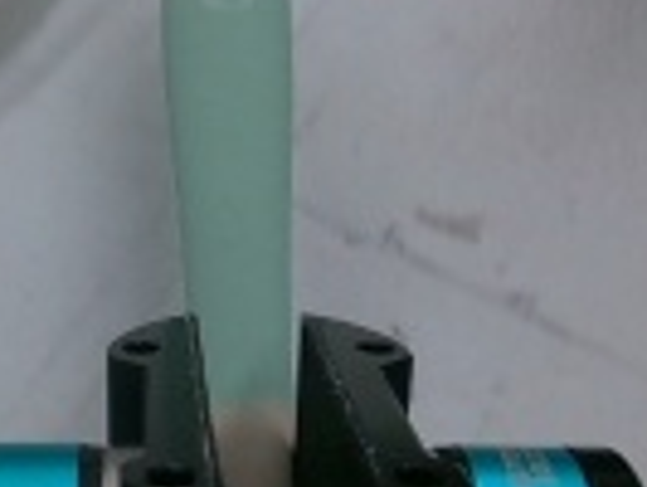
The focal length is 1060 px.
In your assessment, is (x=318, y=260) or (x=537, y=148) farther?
(x=537, y=148)

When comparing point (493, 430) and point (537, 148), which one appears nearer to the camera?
point (493, 430)

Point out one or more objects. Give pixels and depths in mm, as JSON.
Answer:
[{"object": "spatula", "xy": [231, 143], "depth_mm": 119}]

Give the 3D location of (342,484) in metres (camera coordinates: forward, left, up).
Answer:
(0.080, -0.001, -0.018)

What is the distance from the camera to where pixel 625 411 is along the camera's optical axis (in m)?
0.16

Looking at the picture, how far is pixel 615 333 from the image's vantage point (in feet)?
0.55

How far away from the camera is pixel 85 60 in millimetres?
185

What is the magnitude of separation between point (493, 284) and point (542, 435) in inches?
1.06

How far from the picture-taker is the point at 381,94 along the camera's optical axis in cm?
19.7

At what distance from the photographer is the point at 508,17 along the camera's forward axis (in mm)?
222

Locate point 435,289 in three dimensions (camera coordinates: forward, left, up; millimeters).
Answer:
(166, -16, -7)

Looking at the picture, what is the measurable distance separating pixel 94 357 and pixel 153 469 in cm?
7.2

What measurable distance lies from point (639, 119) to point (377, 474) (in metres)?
0.15

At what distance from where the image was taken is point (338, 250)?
0.547 ft

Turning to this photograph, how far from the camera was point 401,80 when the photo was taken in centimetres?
20.1

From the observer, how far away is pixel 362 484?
76 millimetres

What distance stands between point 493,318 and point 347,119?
1.85 inches
